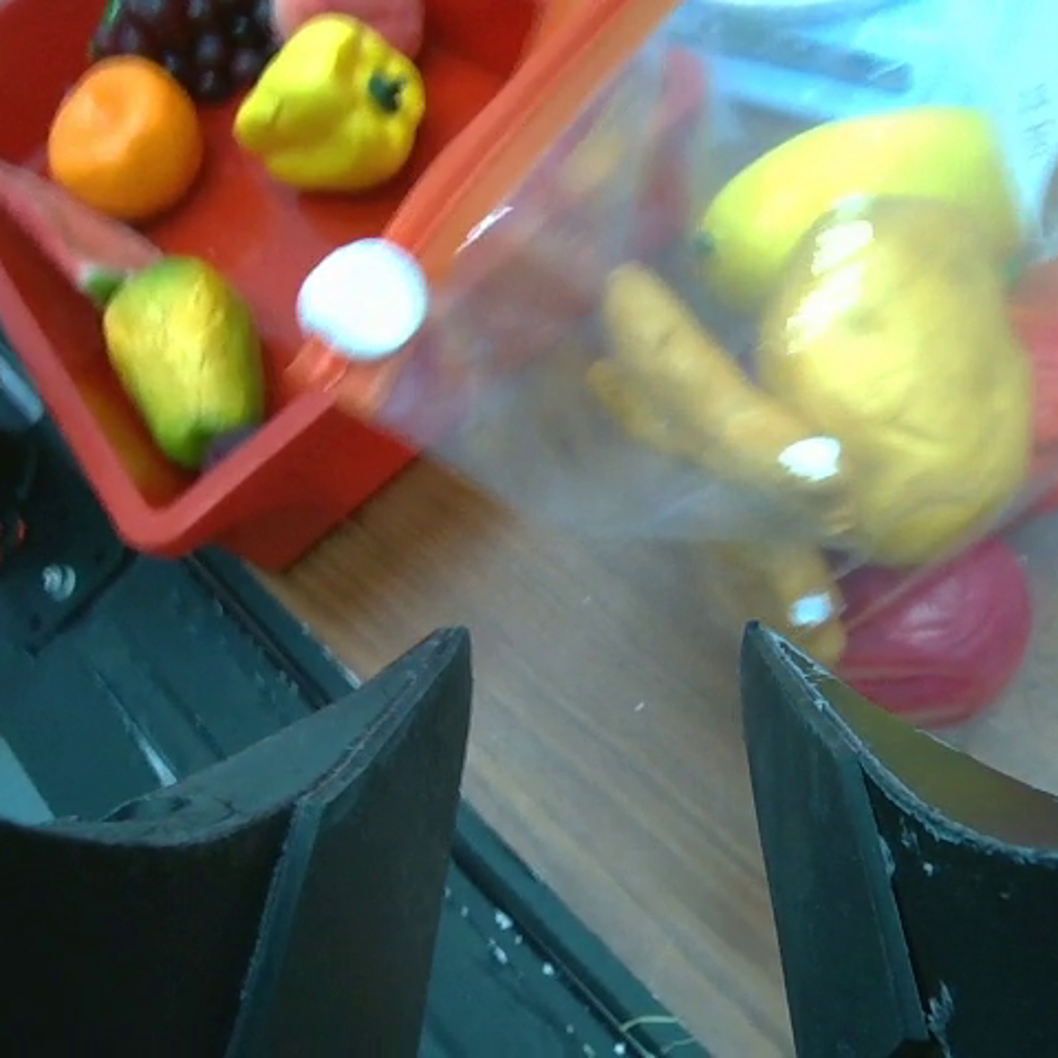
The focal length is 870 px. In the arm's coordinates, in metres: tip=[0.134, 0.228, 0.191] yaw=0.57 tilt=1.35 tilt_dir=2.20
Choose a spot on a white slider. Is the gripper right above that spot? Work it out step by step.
White slider: at (364, 298)
Going straight down, the gripper lands at: (738, 813)
Offset right in the picture ~ -0.021 m
Offset up in the picture ~ 0.037 m
Picture right, in the arm's axes = (cos(yaw), sin(yaw)) = (cos(0.57), sin(0.57)) = (0.842, 0.540)
Picture up, in the arm's axes = (-sin(yaw), cos(yaw)) = (-0.540, 0.842)
Move = offset right * picture right + offset up * picture up = -0.021 * (0.842, 0.540) + 0.037 * (-0.540, 0.842) = (-0.038, 0.020) m
New position = tip + move = (0.134, 0.228) + (-0.038, 0.020) = (0.096, 0.248) m
Length of the move = sqrt((-0.038)**2 + 0.020**2) = 0.043 m
Lined up (within 0.02 m)? 0.043 >= 0.02, so no
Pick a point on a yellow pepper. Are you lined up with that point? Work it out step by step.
Yellow pepper: at (331, 115)
Going straight down, the gripper lands at: (738, 813)
Offset right in the picture ~ -0.166 m
Offset up in the picture ~ 0.324 m
Picture right, in the arm's axes = (cos(yaw), sin(yaw)) = (cos(0.57), sin(0.57)) = (0.842, 0.540)
Picture up, in the arm's axes = (-sin(yaw), cos(yaw)) = (-0.540, 0.842)
Move = offset right * picture right + offset up * picture up = -0.166 * (0.842, 0.540) + 0.324 * (-0.540, 0.842) = (-0.315, 0.183) m
New position = tip + move = (0.134, 0.228) + (-0.315, 0.183) = (-0.181, 0.411) m
Length of the move = sqrt((-0.315)**2 + 0.183**2) = 0.364 m
Lined up (within 0.02 m)? 0.364 >= 0.02, so no
